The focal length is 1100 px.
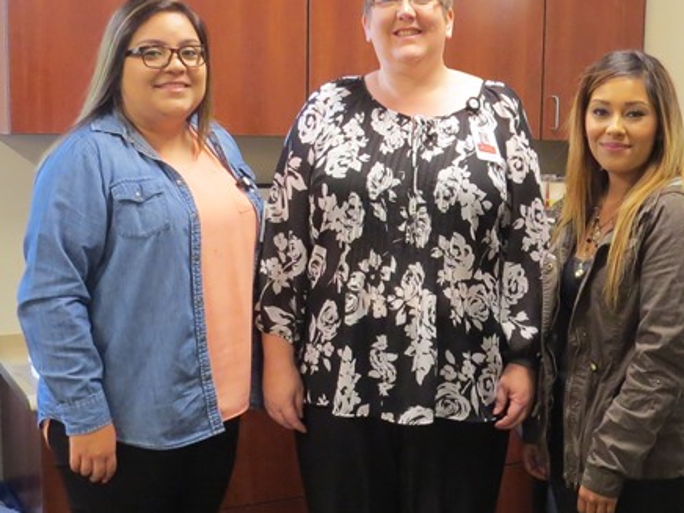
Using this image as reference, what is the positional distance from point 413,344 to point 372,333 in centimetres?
8

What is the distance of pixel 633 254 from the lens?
6.01 ft

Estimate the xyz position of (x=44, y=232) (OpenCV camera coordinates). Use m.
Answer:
(-0.49, -0.04, 1.91)

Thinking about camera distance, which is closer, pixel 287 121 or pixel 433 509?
pixel 433 509

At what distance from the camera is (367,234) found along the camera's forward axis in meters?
1.98

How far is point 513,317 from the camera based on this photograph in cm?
202

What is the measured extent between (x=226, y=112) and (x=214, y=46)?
167 mm

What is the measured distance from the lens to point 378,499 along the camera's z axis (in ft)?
6.80

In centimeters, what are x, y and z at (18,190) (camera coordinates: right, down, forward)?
(-85, -17, 303)

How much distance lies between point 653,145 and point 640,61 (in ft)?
0.48

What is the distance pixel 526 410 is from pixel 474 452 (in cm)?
13

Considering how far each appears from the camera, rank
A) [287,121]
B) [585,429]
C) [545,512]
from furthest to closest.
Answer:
[287,121]
[545,512]
[585,429]

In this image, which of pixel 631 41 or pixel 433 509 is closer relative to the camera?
pixel 433 509

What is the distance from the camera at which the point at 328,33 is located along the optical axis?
2.96 meters

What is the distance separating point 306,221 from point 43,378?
0.53 metres

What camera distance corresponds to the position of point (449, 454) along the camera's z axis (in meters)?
2.03

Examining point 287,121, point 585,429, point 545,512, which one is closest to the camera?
point 585,429

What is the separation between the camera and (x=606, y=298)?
1.86 metres

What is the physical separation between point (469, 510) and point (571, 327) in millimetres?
406

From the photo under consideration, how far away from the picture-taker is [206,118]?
2.15m

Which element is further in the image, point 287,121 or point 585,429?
point 287,121

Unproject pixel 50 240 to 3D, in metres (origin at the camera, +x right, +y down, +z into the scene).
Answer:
(-0.48, -0.03, 1.91)

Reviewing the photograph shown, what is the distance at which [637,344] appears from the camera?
1798 mm
